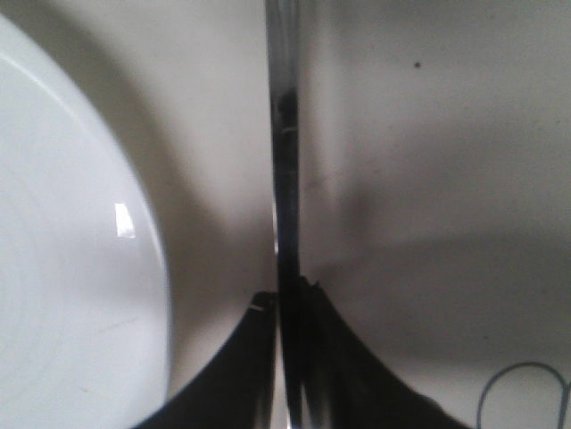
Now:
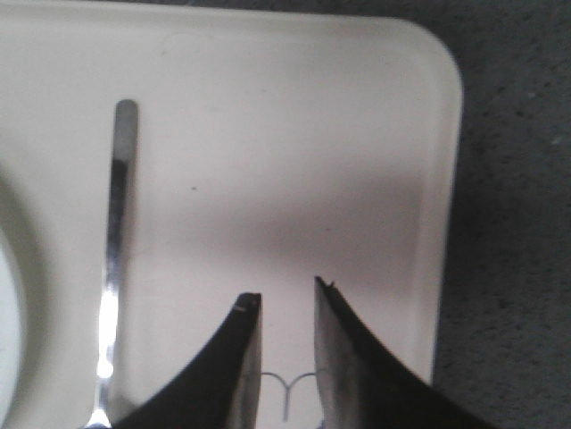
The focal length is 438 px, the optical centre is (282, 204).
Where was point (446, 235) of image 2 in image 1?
out of view
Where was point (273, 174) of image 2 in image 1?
[567, 31]
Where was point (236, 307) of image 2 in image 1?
on the gripper
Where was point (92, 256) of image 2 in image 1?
[254, 181]
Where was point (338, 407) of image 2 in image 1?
on the gripper
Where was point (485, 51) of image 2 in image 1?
out of view
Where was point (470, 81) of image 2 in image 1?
out of view
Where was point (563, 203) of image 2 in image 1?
out of view
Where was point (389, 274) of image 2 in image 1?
out of view
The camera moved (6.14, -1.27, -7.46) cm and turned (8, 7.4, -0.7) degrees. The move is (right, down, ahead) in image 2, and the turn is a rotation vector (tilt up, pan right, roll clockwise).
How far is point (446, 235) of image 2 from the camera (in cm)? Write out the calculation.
In image 1: out of view, so can't triangulate
Estimated depth ≈ 20.6 cm
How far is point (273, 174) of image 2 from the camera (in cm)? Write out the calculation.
In image 1: (567, 31)
Lens distortion: small
Without the rotation = (567, 31) rotated by (-8, -7.4, 0.7) degrees = (484, 110)
Disparity in x = 484 - 273 = 211 px
Pixels from centre = 484 - 282 = 202 px
Depth = (focal length × move right - pixels from centre × move ahead) / disparity = (438 × 6.14 - 202 × (-7.46)) / 211 = (2689.32 - (-1506.92)) / 211 = 4196.24 / 211 = 19.9 cm
